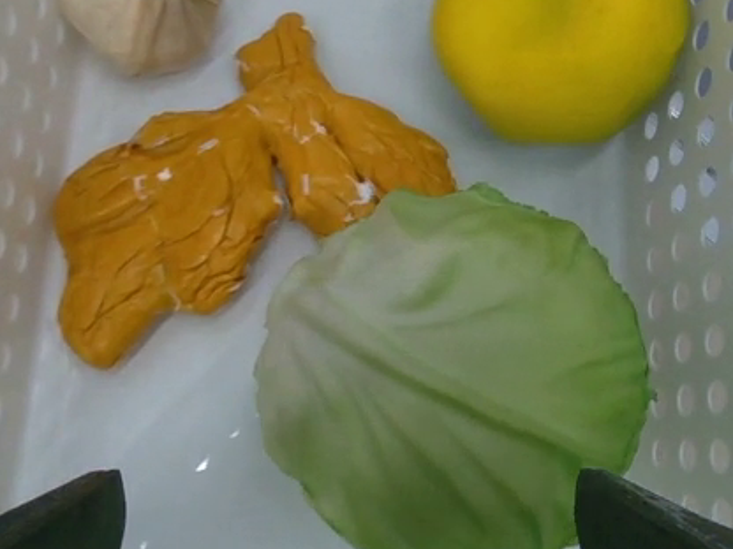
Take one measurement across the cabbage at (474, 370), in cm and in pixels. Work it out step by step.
True size ≈ 9.0 cm
Edge pixels: (315, 507), (604, 259)
Apparent size = √((604 − 315)² + (507 − 259)²) = 381 px
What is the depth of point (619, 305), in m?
0.178
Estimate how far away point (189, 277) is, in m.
0.227
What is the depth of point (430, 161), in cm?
24.3
